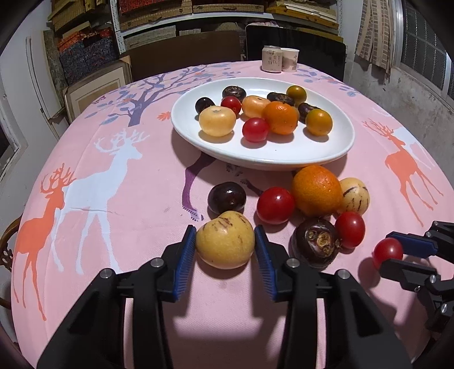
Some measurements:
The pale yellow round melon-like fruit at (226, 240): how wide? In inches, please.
1.5 inches

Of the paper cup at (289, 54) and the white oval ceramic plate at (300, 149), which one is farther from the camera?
the paper cup

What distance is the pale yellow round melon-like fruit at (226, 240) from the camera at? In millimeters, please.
100 millimeters

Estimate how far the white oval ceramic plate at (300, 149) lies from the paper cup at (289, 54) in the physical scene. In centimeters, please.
45.2 centimeters

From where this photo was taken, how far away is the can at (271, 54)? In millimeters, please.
401 millimeters

